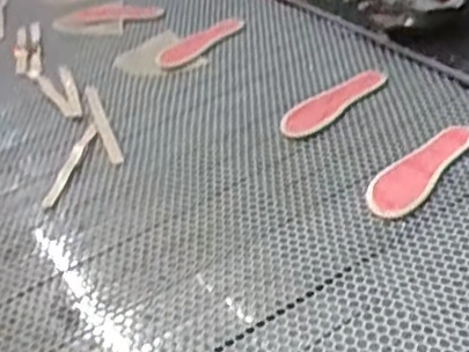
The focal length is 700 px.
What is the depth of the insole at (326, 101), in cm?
115.9
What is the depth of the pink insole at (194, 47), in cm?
136.6
